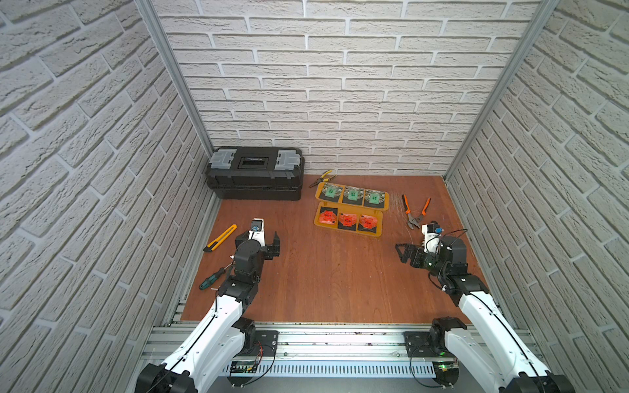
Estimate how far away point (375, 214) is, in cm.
107.6
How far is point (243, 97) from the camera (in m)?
0.947
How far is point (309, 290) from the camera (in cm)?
86.7
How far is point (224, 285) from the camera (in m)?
0.605
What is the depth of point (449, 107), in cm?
98.0
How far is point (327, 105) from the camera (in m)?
0.975
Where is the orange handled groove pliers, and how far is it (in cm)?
(412, 222), 104.4 cm
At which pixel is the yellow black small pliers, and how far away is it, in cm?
(324, 177), 122.0 cm
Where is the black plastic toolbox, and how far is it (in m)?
(262, 173), 1.009 m
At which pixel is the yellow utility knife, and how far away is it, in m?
(226, 234), 0.998 m
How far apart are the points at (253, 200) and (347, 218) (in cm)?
45.0
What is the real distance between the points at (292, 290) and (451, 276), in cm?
53.4
